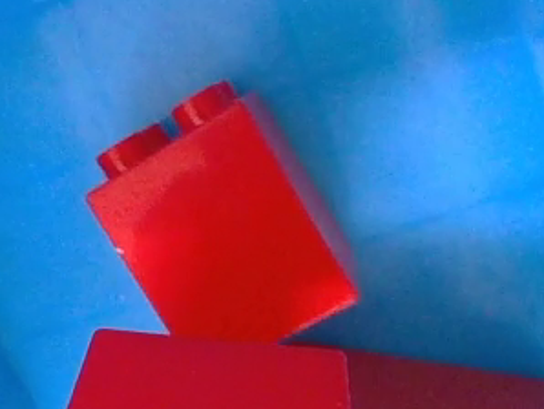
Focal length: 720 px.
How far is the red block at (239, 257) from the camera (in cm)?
12.8
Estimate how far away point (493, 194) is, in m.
0.14
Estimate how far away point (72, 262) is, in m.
0.16
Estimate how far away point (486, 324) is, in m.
0.14
